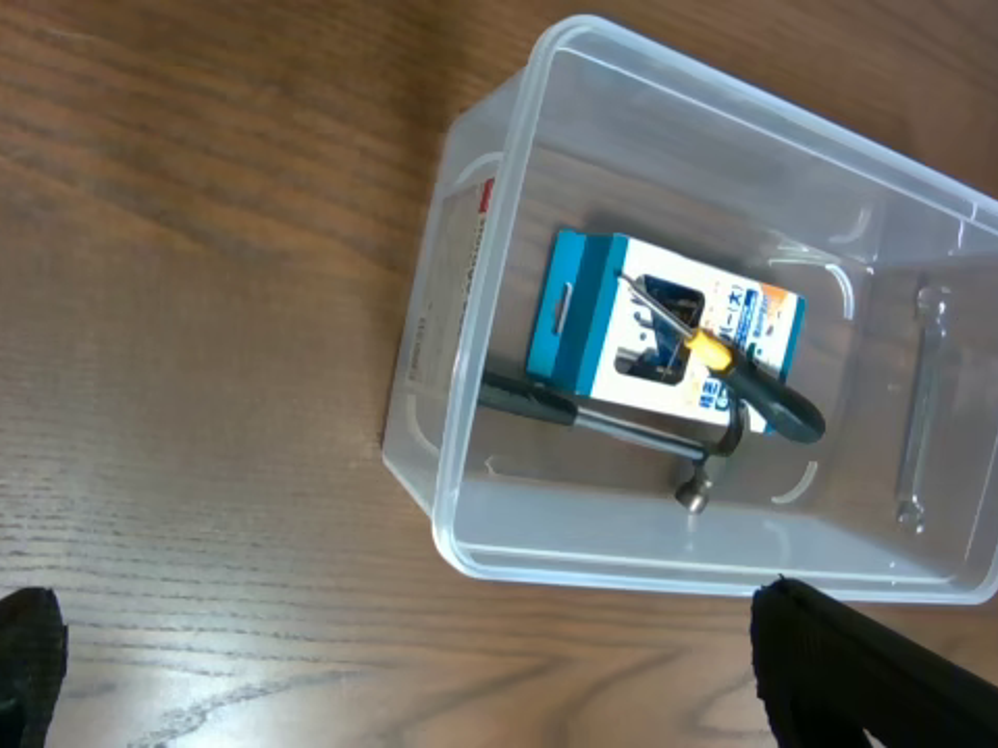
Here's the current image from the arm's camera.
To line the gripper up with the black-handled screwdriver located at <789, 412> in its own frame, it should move 18.0 centimeters right and 9.4 centimeters down.
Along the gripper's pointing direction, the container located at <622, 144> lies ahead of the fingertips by 26.3 centimeters.
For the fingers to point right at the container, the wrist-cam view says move up.
